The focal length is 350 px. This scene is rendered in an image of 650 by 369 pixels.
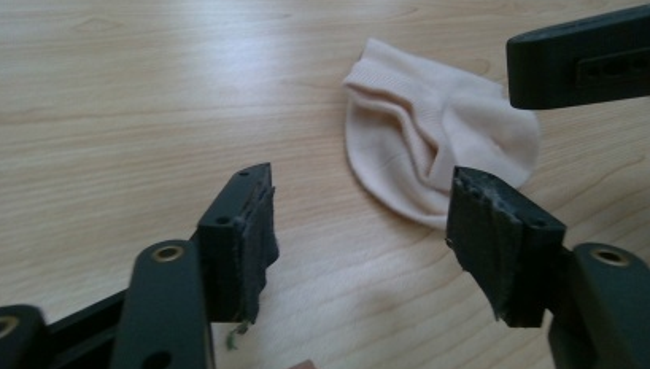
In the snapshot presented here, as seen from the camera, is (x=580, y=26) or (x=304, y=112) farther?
(x=304, y=112)

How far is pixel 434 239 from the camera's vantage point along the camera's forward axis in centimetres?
13.8

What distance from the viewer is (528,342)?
12.1 cm

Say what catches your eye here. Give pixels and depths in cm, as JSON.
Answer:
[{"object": "sock", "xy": [436, 142], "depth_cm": 13.5}]

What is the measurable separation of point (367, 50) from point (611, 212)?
0.144 meters

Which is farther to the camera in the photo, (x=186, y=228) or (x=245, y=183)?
(x=186, y=228)

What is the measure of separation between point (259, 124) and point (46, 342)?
0.367 ft

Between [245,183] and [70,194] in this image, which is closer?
[245,183]

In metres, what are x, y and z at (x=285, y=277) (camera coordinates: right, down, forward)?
(-0.013, 0.032, 0.117)

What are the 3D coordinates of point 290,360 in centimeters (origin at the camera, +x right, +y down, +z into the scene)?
(-1.1, 5.3, 10.3)

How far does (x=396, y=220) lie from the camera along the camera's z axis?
139 millimetres

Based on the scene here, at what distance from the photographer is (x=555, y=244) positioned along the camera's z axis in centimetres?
6.7

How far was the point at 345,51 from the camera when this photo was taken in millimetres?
198

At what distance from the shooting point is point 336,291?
0.386ft

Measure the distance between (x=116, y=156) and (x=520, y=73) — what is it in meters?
0.145

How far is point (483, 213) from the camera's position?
0.080 m

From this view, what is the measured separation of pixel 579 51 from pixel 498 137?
0.062 meters

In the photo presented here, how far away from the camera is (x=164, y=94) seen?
0.503 ft
